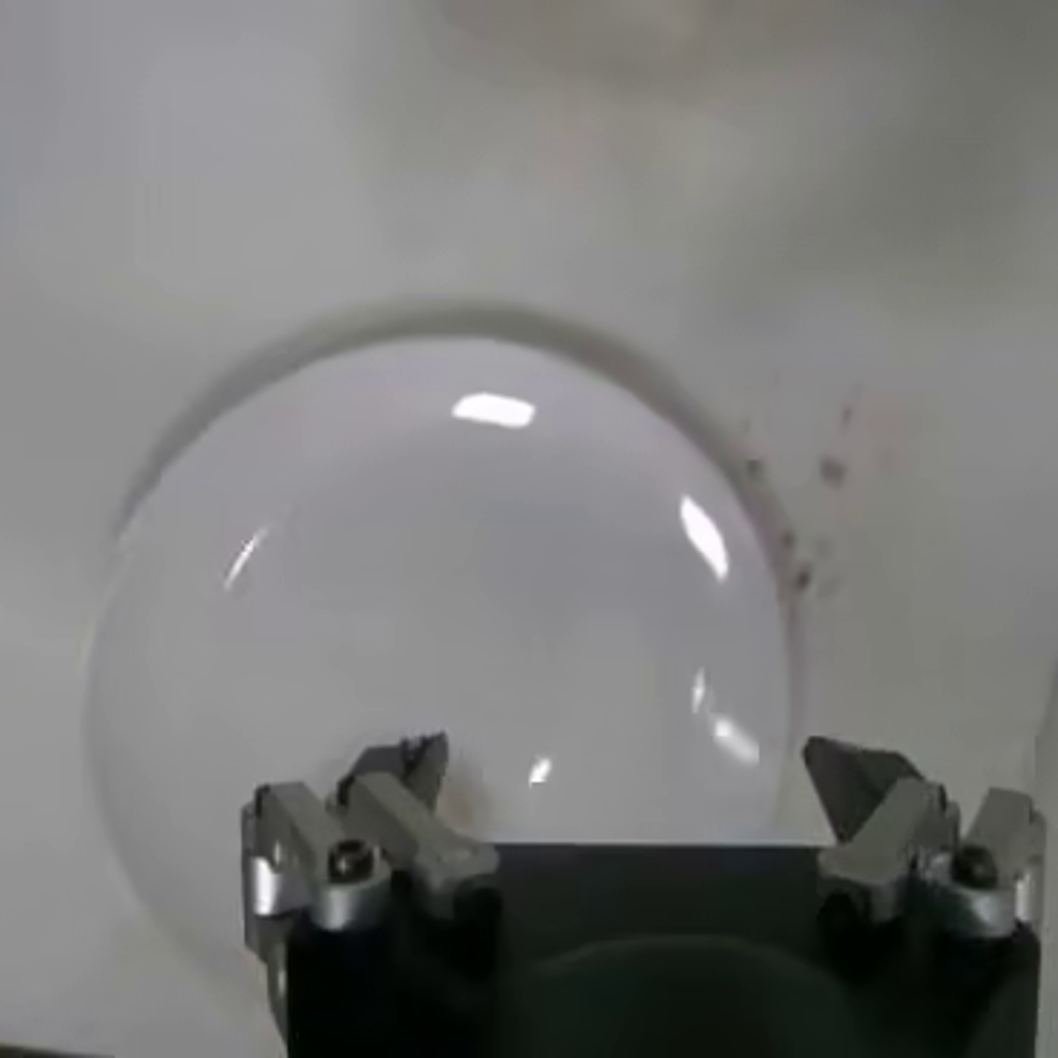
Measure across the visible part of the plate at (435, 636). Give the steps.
Real size ≈ 32.4 cm
Edge pixels: (89, 682), (764, 554)
Apparent size = √((764 − 89)² + (682 − 554)²) = 687 px
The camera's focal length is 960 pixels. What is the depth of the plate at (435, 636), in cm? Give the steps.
Depth = focal length × real size ÷ apparent size = 960 × 32.4 ÷ 687 = 45.3 cm
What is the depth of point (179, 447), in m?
0.443
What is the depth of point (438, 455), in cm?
44.6
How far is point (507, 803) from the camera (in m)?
0.466
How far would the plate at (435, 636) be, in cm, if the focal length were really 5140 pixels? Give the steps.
Depth = focal length × real size ÷ apparent size = 5140 × 32.4 ÷ 687 = 242.4 cm
